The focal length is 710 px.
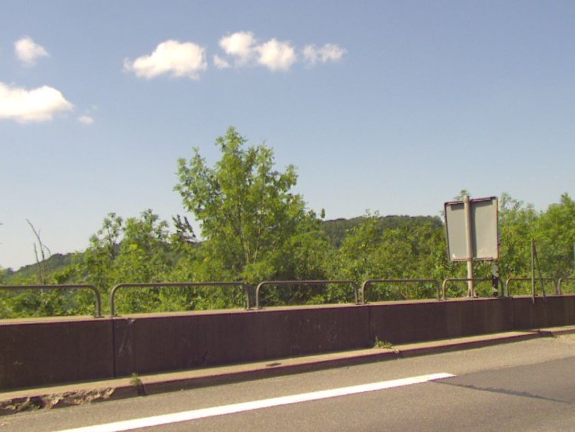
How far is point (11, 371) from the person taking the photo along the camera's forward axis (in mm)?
7586

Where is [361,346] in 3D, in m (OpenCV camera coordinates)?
(1.22, 2.10, 11.81)

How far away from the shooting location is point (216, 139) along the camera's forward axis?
1781 cm

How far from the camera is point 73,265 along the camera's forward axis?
22869 mm

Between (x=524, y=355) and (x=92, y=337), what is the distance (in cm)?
723

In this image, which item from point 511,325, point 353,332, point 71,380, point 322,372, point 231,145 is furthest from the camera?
point 231,145

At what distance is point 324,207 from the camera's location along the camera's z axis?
28.4m

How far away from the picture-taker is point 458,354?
38.9ft

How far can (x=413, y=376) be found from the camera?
374 inches

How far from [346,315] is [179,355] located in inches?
134

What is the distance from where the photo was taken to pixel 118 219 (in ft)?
89.1

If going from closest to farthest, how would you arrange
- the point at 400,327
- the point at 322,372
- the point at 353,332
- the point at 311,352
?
the point at 322,372 → the point at 311,352 → the point at 353,332 → the point at 400,327

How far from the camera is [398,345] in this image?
11.9 meters

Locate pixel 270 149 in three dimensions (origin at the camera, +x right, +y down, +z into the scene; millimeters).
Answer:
(-464, -1648, 18478)

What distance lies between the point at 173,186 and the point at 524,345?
899 cm

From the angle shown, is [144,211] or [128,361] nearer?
[128,361]

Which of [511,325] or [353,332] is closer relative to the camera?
[353,332]

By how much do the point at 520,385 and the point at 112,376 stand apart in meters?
5.08

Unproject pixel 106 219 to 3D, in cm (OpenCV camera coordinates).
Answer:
(-693, 12, 2681)

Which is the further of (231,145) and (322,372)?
(231,145)

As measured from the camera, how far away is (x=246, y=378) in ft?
29.8

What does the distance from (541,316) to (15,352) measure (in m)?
12.4

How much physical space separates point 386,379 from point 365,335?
2610mm
